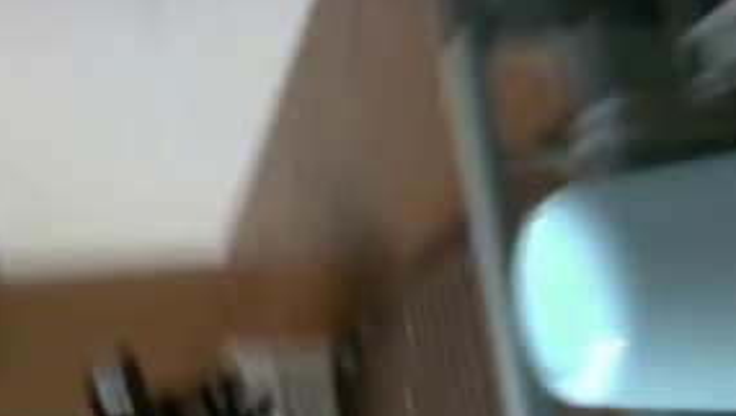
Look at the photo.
shallower of the spot at [112, 373] and the spot at [719, 130] = The spot at [719, 130].
shallower of the spot at [311, 138] and the spot at [277, 200] = The spot at [311, 138].
nearer item, the spot at [572, 365] vs the spot at [47, 342] = The spot at [572, 365].
the spot at [6, 226] camera distance = 1142 millimeters.
Euclidean distance the spot at [572, 365] to the spot at [47, 342] = 1153 millimeters.
straight-line distance the spot at [311, 138] to the spot at [112, 373] = 306 millimeters.
